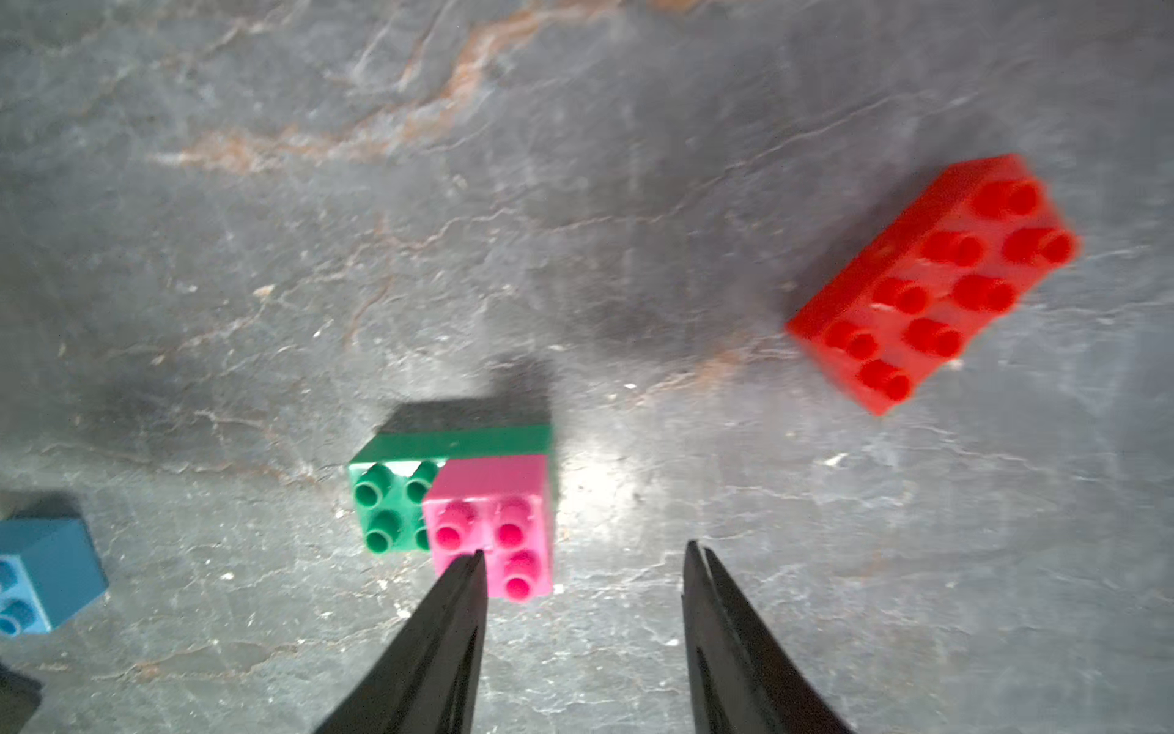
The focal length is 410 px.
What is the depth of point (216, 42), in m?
0.118
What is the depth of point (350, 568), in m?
0.164
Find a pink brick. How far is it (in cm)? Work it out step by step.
Pixel: (487, 503)
Edge pixels: (428, 533), (552, 526)
Span in the image = √((552 − 428)² + (533 − 526)²) = 124 px
True span ≈ 3.4 cm
Depth = focal length × true span ÷ span in the image = 410 × 3.4 ÷ 124 = 11.2 cm
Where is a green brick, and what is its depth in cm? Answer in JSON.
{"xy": [393, 470], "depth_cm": 13.2}
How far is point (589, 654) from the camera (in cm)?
17.3
